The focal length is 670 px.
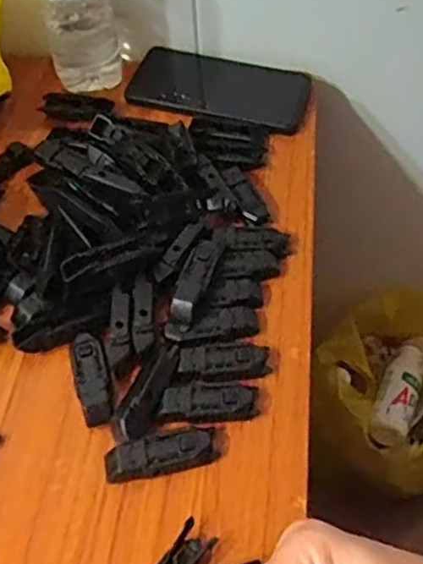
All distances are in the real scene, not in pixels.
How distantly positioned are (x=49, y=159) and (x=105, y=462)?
0.26 m

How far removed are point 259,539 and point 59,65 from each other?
0.45 meters

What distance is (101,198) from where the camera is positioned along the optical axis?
0.50 m

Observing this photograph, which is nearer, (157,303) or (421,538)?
(157,303)

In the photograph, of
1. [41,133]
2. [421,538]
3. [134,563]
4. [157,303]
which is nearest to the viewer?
[134,563]

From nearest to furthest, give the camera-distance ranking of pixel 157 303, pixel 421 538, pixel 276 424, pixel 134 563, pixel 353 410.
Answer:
pixel 134 563, pixel 276 424, pixel 157 303, pixel 353 410, pixel 421 538

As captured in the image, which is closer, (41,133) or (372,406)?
(41,133)

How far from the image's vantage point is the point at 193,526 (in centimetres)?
40.0

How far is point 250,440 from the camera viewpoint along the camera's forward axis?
1.413 feet

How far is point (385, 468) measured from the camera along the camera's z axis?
85.8cm

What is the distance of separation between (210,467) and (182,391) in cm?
4.9

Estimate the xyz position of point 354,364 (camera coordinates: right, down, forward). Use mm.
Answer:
(189, 108, 885)

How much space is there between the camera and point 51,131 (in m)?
0.60

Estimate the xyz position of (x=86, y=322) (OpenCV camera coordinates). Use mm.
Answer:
(-83, 26, 465)

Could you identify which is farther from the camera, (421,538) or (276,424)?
(421,538)

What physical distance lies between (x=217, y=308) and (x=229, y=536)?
0.477 ft

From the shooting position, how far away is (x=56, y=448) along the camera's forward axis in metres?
0.44

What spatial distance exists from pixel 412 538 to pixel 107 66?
0.76 metres

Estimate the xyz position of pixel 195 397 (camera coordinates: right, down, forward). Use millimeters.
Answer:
(-10, 72, 433)

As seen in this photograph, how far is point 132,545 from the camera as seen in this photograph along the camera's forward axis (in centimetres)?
40.0

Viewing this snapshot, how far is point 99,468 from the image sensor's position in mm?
425

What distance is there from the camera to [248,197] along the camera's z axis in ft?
1.74

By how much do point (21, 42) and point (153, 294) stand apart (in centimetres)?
35.7
